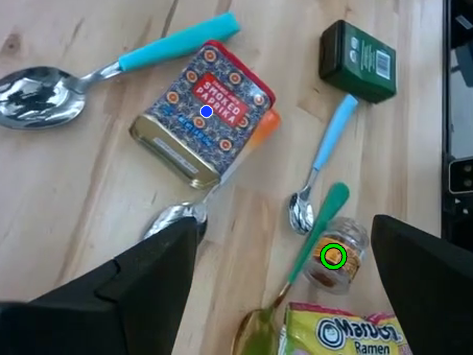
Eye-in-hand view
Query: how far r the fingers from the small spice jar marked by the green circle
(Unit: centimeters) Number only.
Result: 16.9
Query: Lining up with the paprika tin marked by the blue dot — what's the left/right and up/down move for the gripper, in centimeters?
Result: left by 4.3, up by 1.6
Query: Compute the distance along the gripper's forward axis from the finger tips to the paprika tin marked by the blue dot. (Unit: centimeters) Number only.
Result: 12.5
